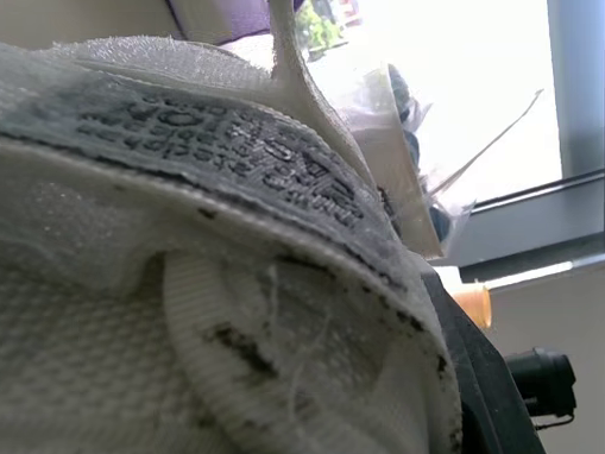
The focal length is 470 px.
estimated 3D distance, the spot at pixel [454, 346] to the spot at pixel [176, 132]: 5.0 cm
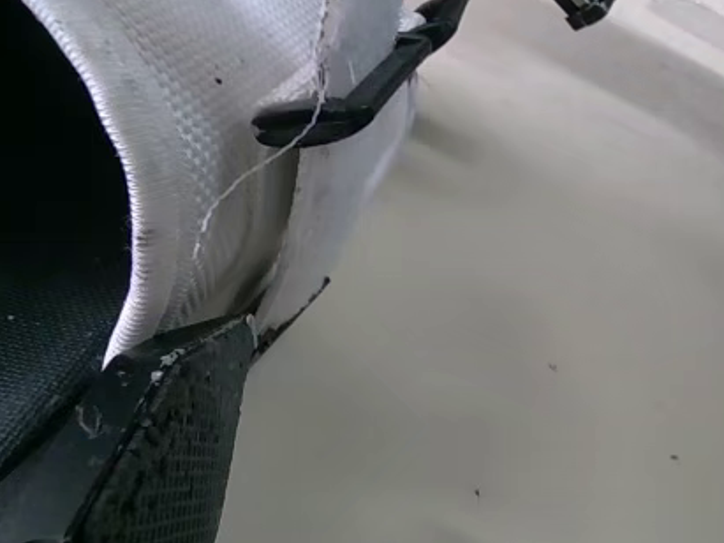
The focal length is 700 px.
estimated 3D distance, the spot at pixel [606, 455] to the spot at pixel [113, 459]: 11.5 cm
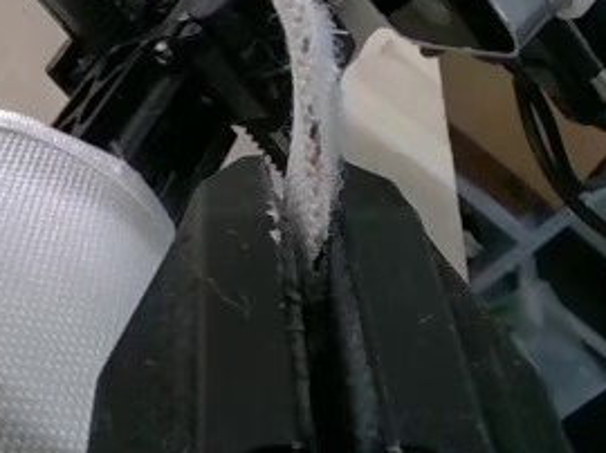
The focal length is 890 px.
estimated 3D distance, the spot at pixel [515, 384] to the spot at pixel [43, 182]: 9.1 cm
